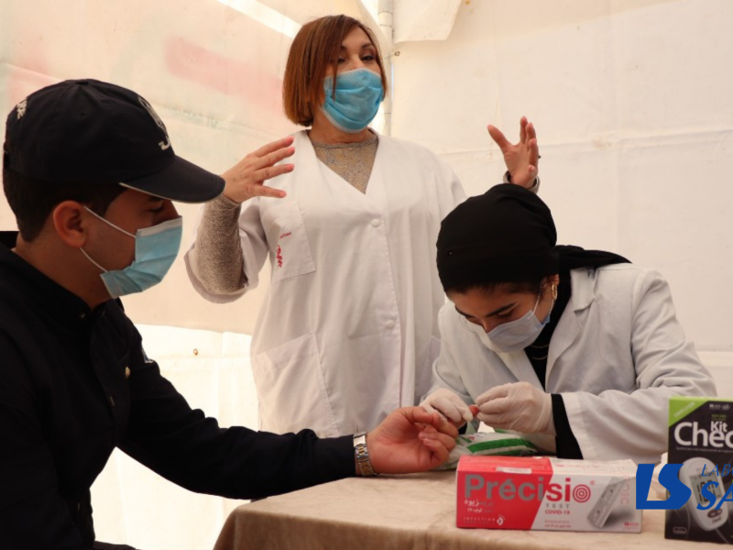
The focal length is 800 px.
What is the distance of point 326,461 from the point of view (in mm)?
1626

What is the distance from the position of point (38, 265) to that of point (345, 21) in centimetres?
133

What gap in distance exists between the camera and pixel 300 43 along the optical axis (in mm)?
2338

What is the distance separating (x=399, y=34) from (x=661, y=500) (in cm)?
277

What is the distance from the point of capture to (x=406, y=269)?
2.28 m

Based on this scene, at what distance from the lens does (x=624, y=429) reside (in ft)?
5.22

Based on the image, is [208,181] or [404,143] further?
[404,143]

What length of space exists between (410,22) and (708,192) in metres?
1.41

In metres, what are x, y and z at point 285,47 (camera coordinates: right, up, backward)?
(-0.32, 0.91, -3.20)

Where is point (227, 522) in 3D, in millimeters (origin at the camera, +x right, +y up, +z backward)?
(-224, -398, -1297)

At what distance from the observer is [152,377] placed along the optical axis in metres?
1.68

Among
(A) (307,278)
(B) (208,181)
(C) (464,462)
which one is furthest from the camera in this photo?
(A) (307,278)

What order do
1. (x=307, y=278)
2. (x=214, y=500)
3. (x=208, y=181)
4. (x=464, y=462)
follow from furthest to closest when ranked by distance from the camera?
1. (x=214, y=500)
2. (x=307, y=278)
3. (x=208, y=181)
4. (x=464, y=462)

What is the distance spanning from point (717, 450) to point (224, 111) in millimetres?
2186

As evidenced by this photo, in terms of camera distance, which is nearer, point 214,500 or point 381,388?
point 381,388

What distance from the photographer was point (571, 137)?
10.6ft

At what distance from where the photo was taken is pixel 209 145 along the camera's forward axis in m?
2.79

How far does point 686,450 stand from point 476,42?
2614 millimetres

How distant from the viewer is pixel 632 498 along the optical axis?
1122 millimetres

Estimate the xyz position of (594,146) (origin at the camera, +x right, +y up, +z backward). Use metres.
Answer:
(0.90, 0.51, -3.20)

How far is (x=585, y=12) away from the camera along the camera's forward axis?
10.5ft

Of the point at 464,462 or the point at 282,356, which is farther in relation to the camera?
the point at 282,356

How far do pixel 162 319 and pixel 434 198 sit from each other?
979mm
